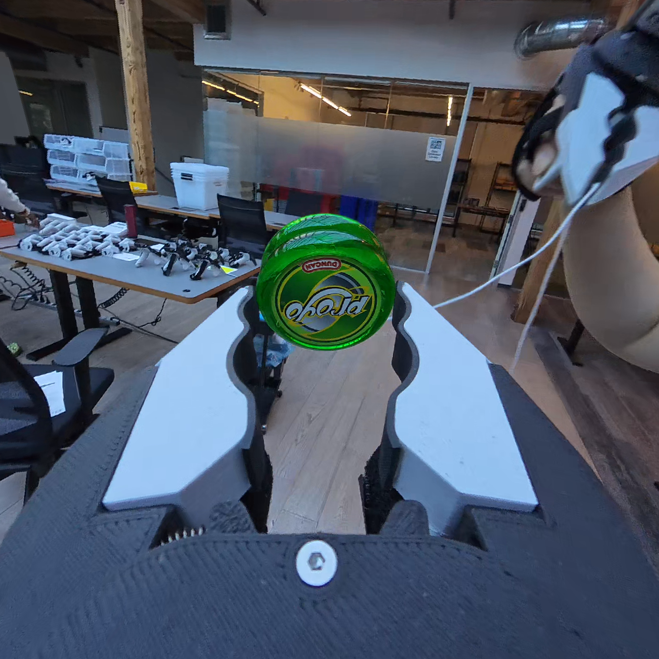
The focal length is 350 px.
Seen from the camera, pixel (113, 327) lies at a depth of 8.9 feet.
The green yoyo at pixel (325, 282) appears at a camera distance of 0.4 feet.
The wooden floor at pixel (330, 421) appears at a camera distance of 6.7 feet.
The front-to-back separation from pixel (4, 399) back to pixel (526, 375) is 5.7 feet.
